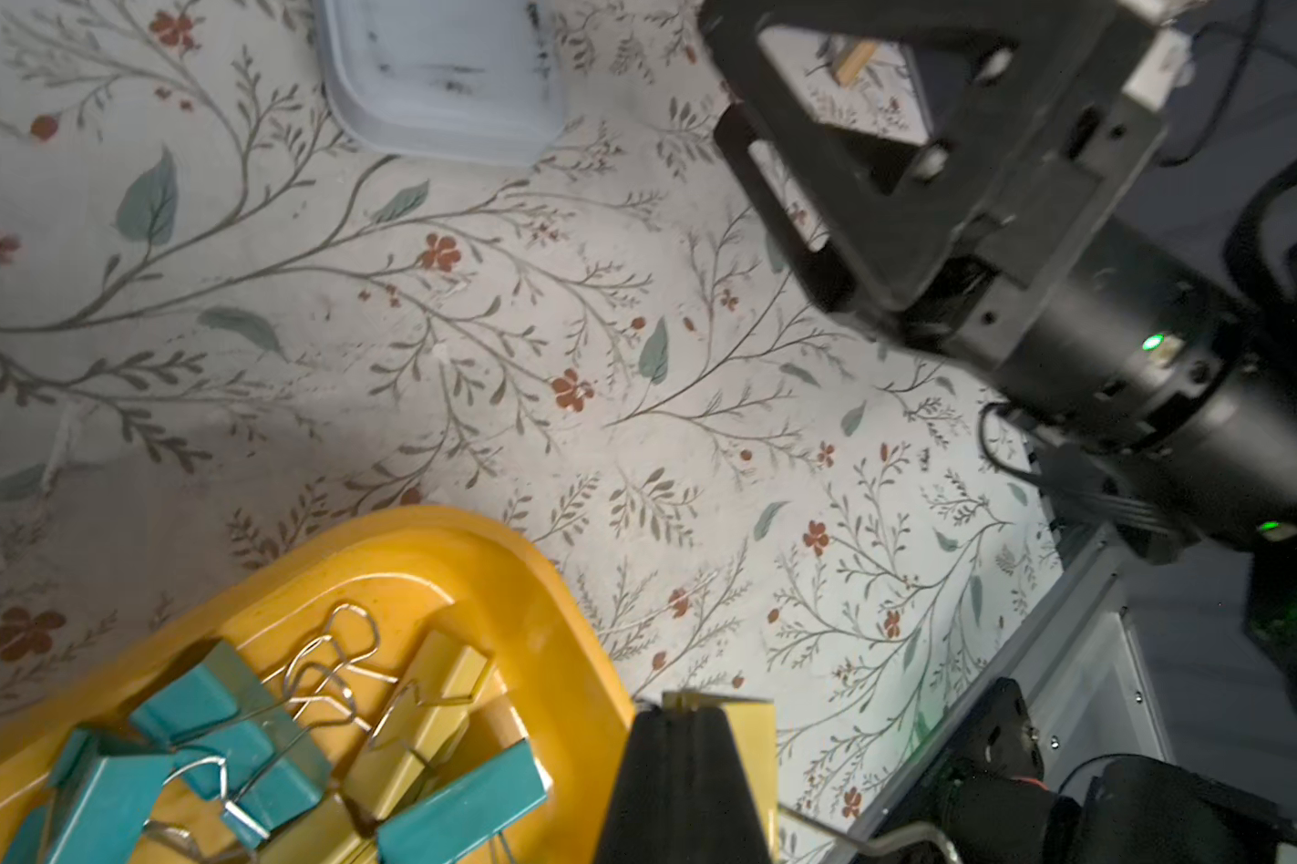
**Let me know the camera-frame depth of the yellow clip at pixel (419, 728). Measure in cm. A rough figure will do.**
I'd estimate 20 cm.

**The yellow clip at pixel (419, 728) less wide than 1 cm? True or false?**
False.

